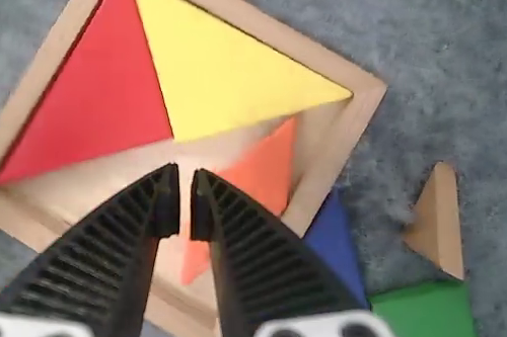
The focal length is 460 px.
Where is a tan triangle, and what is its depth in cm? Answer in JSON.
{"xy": [438, 219], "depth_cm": 16.1}
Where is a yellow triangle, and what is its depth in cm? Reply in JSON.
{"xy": [218, 73], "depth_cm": 17.4}
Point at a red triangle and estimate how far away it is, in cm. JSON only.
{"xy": [96, 101], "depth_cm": 17.5}
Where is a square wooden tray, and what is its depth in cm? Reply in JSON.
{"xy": [37, 63], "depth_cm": 17.7}
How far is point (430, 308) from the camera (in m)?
0.17
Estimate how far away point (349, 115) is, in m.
0.17
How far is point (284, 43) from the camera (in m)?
0.18
